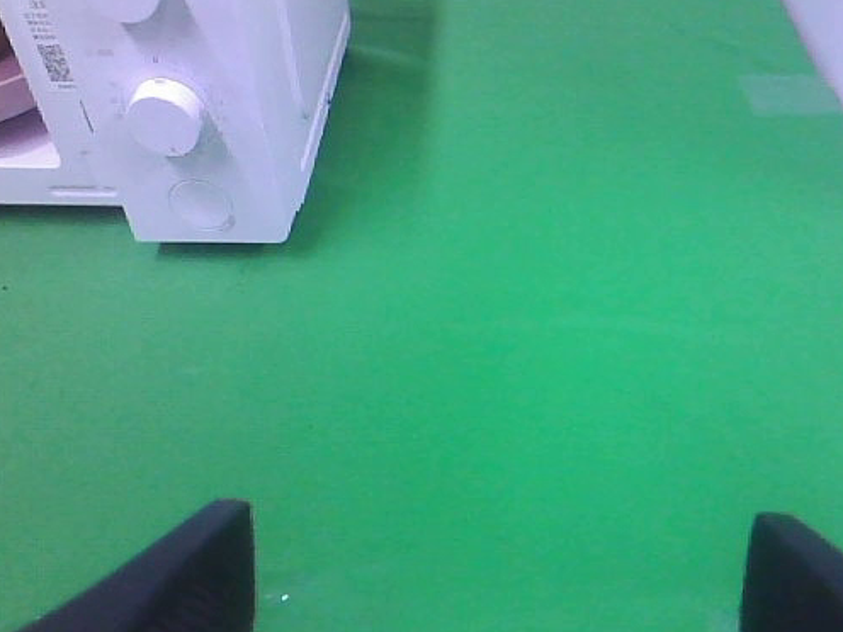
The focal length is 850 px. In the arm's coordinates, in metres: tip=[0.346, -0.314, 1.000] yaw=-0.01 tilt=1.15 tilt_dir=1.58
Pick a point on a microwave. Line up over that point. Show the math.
Microwave: at (238, 85)
Where the gripper would land: below the picture
Error right in the picture ≈ -0.135 m
Error up in the picture ≈ 0.342 m
Picture right, in the arm's axes = (cos(yaw), sin(yaw)) = (cos(-0.01), sin(-0.01)) = (1.000, -0.010)
Picture up, in the arm's axes = (-sin(yaw), cos(yaw)) = (0.010, 1.000)
Move = error right × picture right + error up × picture up = -0.135 × (1.000, -0.010) + 0.342 × (0.010, 1.000) = (-0.132, 0.343) m
Goal = tip + move = (0.346, -0.314) + (-0.132, 0.343) = (0.214, 0.029) m
Length of the move = √((-0.132)² + 0.343²) = 0.368 m
Lined up before the move (within 0.02 m)? 0.368 ≥ 0.02, so no
